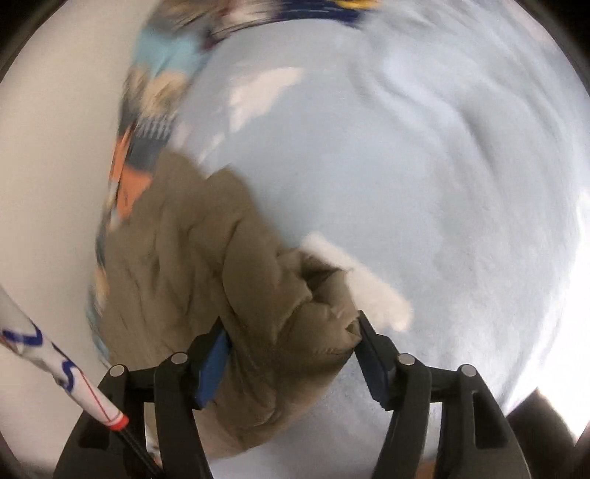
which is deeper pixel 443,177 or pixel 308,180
pixel 308,180
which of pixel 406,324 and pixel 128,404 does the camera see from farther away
pixel 406,324
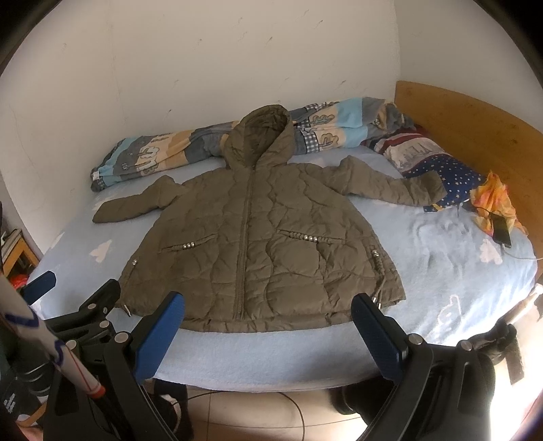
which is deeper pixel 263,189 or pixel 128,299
pixel 263,189
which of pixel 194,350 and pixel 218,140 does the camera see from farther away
pixel 218,140
